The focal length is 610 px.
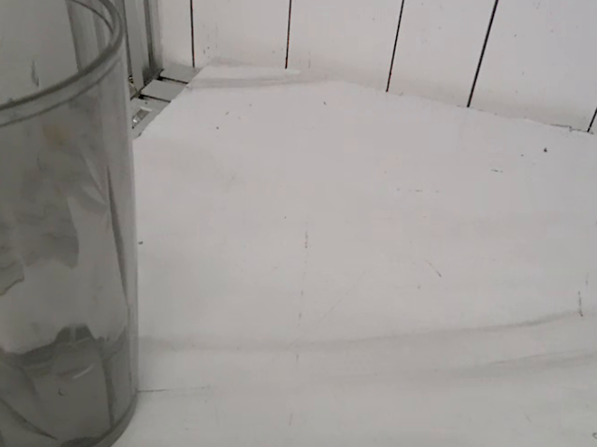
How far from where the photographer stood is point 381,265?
0.296 m

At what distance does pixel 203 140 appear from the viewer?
1.193 feet

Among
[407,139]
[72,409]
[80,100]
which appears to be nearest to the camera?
[80,100]

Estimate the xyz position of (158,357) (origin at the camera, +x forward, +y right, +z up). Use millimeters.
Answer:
(242, -57, -51)

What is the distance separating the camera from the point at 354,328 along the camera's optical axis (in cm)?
26.4

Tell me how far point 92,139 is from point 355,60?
1.050ft

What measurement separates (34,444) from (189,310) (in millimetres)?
87

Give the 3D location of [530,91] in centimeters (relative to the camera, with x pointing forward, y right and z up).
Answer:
(41.4, 14.9, 7.9)

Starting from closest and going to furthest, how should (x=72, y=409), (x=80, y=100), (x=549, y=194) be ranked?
(x=80, y=100) < (x=72, y=409) < (x=549, y=194)

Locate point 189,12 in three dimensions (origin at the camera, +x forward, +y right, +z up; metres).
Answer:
(0.458, -0.082, 0.146)

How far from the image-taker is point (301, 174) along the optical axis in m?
0.346

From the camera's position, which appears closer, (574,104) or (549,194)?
(549,194)

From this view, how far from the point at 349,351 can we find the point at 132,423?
3.63 inches

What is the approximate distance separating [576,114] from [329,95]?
158mm

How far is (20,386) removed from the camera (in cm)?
17.1

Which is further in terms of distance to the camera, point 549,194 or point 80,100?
point 549,194

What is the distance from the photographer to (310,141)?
37.3 cm

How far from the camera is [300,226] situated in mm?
312

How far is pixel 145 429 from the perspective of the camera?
218 mm

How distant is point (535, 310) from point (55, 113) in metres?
0.230

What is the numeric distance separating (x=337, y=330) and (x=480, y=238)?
0.330ft

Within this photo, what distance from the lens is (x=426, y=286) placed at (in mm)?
288
